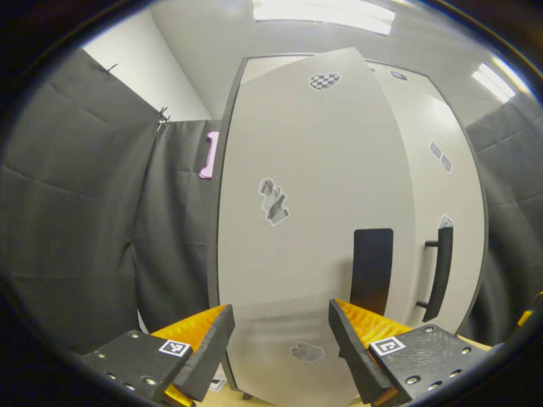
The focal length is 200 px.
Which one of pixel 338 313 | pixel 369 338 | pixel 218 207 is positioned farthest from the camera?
pixel 218 207

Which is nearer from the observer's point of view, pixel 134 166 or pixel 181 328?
pixel 181 328

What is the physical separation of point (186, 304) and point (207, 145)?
101.3cm

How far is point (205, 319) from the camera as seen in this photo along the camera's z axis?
0.367ft

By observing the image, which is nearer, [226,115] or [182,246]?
[226,115]

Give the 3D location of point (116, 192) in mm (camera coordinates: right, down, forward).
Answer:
(-785, -73, 737)

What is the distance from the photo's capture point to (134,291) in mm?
736

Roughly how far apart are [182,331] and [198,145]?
1105mm

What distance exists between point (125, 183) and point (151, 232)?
0.336m

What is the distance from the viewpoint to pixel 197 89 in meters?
2.130

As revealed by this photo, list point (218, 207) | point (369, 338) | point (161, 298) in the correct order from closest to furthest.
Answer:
1. point (369, 338)
2. point (218, 207)
3. point (161, 298)

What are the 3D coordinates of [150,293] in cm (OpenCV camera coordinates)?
(-67.5, 55.3, 79.1)

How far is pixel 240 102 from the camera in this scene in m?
0.345

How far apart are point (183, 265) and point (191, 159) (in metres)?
0.650

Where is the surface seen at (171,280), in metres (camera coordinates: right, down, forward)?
(-0.532, 0.455, 0.833)

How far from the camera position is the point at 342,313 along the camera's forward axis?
0.376 feet

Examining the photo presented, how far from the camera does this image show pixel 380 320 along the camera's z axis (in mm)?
92

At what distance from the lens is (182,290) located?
32.72 inches

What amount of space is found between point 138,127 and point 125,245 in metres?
0.769

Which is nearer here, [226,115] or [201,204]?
[226,115]

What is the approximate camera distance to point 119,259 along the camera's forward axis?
69.6 centimetres

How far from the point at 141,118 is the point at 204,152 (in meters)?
0.529

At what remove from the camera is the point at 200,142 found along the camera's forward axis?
1.022 metres
